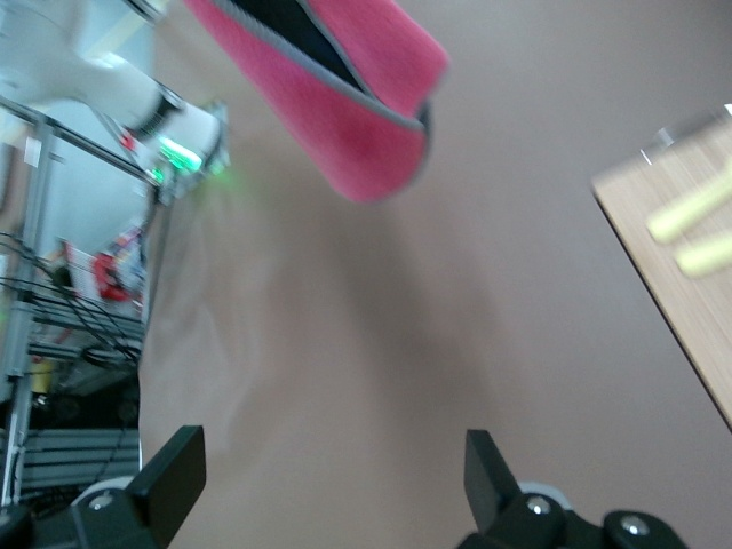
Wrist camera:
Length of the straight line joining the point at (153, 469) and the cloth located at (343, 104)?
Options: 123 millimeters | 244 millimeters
244 millimeters

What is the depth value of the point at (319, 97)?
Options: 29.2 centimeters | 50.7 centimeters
29.2 centimeters

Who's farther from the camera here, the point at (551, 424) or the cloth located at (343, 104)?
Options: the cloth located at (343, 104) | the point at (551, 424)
the point at (551, 424)

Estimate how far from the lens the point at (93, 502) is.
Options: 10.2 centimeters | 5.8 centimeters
10.2 centimeters

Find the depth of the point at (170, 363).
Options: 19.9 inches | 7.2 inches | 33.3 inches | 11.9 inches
33.3 inches

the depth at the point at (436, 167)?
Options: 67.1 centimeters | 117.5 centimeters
67.1 centimeters

